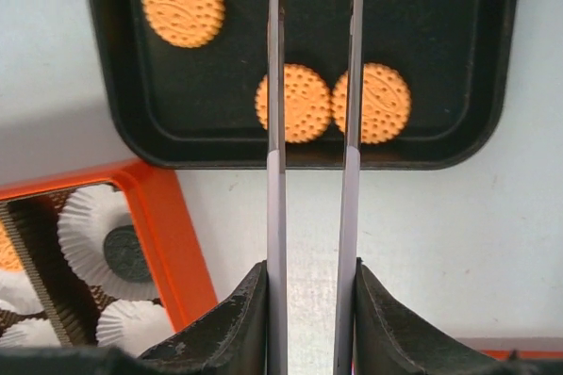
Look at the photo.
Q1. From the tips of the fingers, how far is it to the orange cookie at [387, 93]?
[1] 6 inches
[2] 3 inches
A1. [1]

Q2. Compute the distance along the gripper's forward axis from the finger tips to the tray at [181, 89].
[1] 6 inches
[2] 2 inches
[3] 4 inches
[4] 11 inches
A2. [1]

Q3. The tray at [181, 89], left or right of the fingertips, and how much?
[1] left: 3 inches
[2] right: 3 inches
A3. [1]

